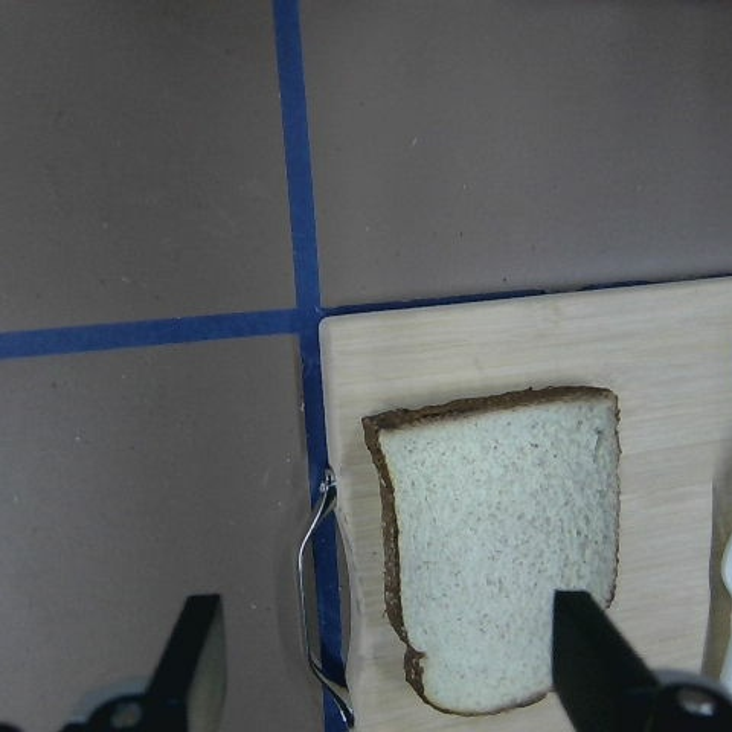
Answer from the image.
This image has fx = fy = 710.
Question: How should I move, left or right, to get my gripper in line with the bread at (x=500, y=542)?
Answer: It's right for the bread at (x=500, y=542).

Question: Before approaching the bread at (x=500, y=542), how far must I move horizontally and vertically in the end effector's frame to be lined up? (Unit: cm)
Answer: To line the gripper up with the bread at (x=500, y=542) in its own frame, it should move 5.8 cm to the right and 2.8 cm down.

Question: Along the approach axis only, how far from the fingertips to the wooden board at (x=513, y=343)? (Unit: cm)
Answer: It's 14.3 cm.

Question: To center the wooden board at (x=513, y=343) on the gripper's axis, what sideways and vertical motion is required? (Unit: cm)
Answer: It's 6.3 cm to the right and 5.5 cm up in the gripper's frame.

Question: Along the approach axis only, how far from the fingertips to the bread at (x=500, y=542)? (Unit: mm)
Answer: About 133 mm along the axis.

